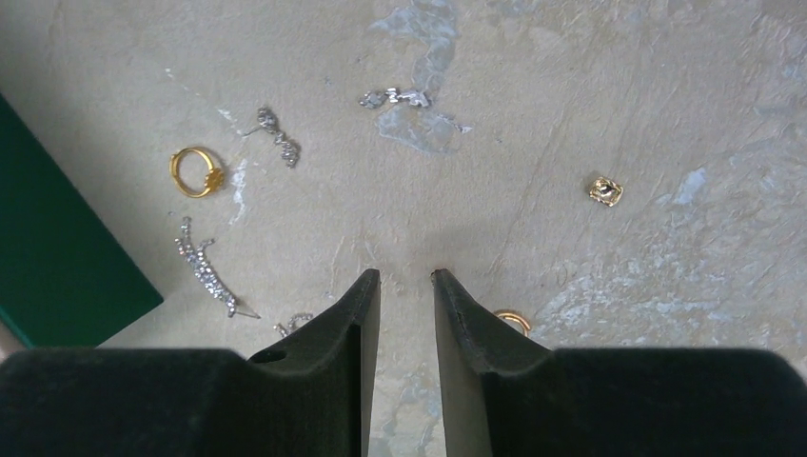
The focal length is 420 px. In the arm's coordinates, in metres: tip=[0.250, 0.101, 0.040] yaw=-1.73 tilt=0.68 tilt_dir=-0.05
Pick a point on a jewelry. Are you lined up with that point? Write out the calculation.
Jewelry: pixel (214, 180)
Where the gripper would land if lowered straight down: (413, 253)
Gap right in the image ≈ -0.084 m
Gap up in the image ≈ 0.032 m
Image right, in the arm's axes = (cos(yaw), sin(yaw)) = (cos(-1.73), sin(-1.73)) = (-0.159, -0.987)
Image up, in the arm's axes = (-sin(yaw), cos(yaw)) = (0.987, -0.159)
Move = gap right · image right + gap up · image up = -0.084 · (-0.159, -0.987) + 0.032 · (0.987, -0.159) = (0.045, 0.078) m
Target = tip + move = (0.250, 0.101) + (0.045, 0.078) = (0.295, 0.179) m
Length of the move = √(0.045² + 0.078²) = 0.090 m
Lined up (within 0.02 m)? 0.090 ≥ 0.02, so no
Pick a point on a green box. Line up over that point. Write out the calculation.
Green box: pixel (76, 292)
Where the gripper would land if lowered straight down: (413, 253)
Gap right in the image ≈ -0.130 m
Gap up in the image ≈ -0.009 m
Image right, in the arm's axes = (cos(yaw), sin(yaw)) = (cos(-1.73), sin(-1.73)) = (-0.159, -0.987)
Image up, in the arm's axes = (-sin(yaw), cos(yaw)) = (0.987, -0.159)
Move = gap right · image right + gap up · image up = -0.130 · (-0.159, -0.987) + (-0.009) · (0.987, -0.159) = (0.012, 0.130) m
Target = tip + move = (0.250, 0.101) + (0.012, 0.130) = (0.262, 0.231) m
Length of the move = √(0.012² + 0.130²) = 0.131 m
Lined up to begin with (within 0.02 m)? 0.131 ≥ 0.02, so no
